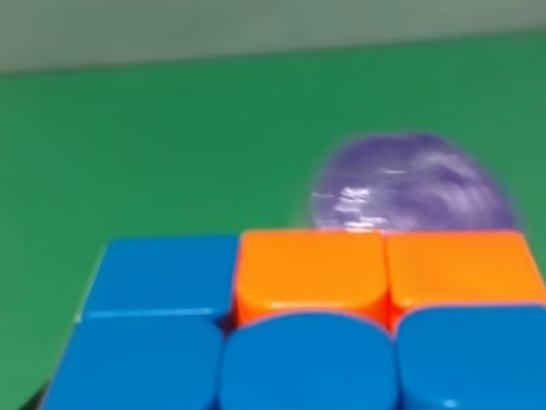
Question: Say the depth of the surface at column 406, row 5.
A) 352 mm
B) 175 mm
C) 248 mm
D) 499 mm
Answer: D

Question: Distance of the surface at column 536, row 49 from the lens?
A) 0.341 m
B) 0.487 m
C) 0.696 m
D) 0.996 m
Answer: B

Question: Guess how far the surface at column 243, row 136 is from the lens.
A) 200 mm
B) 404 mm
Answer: B

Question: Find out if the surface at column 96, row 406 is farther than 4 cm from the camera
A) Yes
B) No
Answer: A

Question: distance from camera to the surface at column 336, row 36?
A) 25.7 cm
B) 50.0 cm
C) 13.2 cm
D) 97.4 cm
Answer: B

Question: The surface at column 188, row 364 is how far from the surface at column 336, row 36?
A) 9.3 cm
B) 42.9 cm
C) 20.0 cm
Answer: B

